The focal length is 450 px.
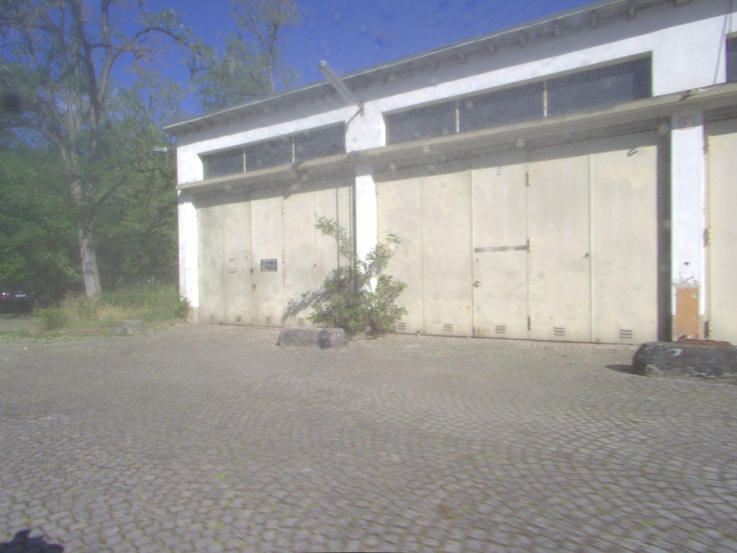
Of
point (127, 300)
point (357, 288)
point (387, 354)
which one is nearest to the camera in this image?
point (387, 354)

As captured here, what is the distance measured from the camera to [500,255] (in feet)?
29.6

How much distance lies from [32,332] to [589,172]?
1543cm

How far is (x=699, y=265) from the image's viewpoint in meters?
7.41

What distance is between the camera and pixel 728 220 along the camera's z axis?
7.36 m

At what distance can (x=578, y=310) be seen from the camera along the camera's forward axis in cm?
840

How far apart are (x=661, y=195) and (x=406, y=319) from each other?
512 centimetres

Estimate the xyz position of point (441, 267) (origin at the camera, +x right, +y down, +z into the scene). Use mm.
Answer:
(1518, -190, 9598)

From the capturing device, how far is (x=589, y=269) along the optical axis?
8.31 metres

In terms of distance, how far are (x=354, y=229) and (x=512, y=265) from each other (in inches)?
145

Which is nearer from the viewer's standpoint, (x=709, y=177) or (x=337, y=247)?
(x=709, y=177)

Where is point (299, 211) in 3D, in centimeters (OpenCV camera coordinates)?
(-177, -159, 1144)

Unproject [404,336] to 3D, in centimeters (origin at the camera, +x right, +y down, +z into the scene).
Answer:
(77, 126, 995)

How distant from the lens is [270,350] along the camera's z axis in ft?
27.0

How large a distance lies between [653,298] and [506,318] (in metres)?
2.46

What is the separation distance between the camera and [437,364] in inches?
269

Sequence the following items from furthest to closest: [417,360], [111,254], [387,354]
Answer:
[111,254]
[387,354]
[417,360]

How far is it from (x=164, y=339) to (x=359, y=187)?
5.51m

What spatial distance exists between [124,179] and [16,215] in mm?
21312

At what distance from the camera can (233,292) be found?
41.1 ft

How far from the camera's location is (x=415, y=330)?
32.5 ft

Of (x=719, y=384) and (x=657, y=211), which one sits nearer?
(x=719, y=384)
